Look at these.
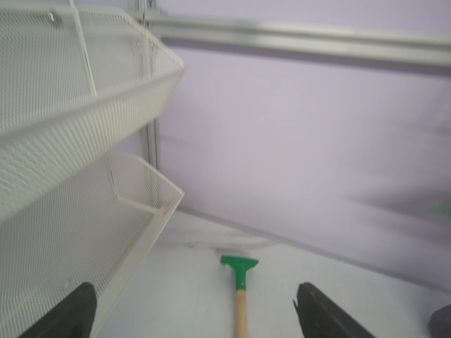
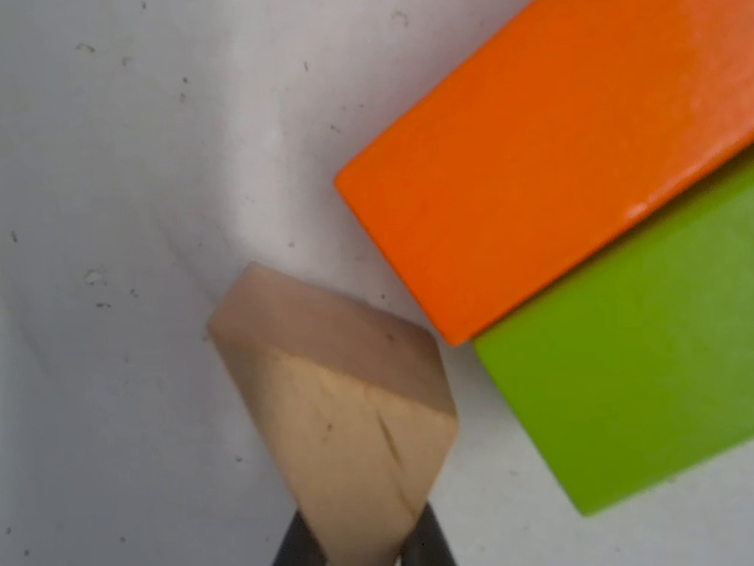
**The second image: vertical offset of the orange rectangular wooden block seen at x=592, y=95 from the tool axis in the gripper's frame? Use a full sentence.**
The vertical component of the orange rectangular wooden block seen at x=592, y=95's offset from the gripper axis, in the wrist image, is 7.5 centimetres up.

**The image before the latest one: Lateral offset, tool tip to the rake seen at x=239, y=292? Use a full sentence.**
The lateral offset of the rake seen at x=239, y=292 from the gripper fingertips is 7.3 centimetres right.

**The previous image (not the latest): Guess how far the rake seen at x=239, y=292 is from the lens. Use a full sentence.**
Measured from the camera, the rake seen at x=239, y=292 is 36.3 centimetres away.

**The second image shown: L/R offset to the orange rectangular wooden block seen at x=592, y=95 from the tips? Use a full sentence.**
The left/right displacement of the orange rectangular wooden block seen at x=592, y=95 relative to the tool tip is 2.8 centimetres right.

